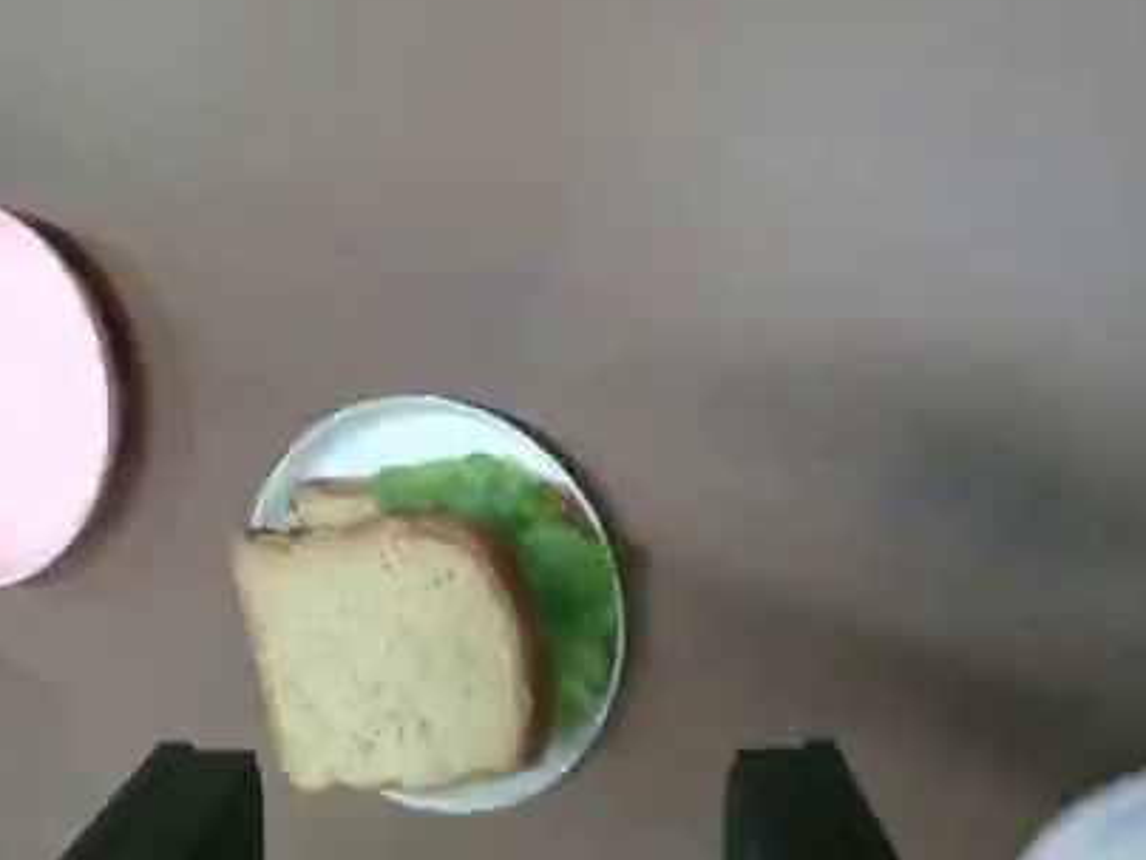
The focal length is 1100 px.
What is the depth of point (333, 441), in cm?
49.2
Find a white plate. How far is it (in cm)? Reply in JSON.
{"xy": [407, 430], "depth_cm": 48.4}
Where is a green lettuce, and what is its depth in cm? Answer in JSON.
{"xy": [565, 563], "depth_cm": 43.5}
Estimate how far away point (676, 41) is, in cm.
43.2
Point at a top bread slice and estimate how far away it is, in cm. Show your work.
Location: (395, 634)
Edges: (373, 517), (413, 787)
Apparent size = √((413 − 373)² + (787 − 517)²) = 273 px
True size ≈ 10.8 cm
Depth = focal length × true size ÷ apparent size = 1100 × 10.8 ÷ 273 = 43.5 cm
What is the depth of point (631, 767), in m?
0.472
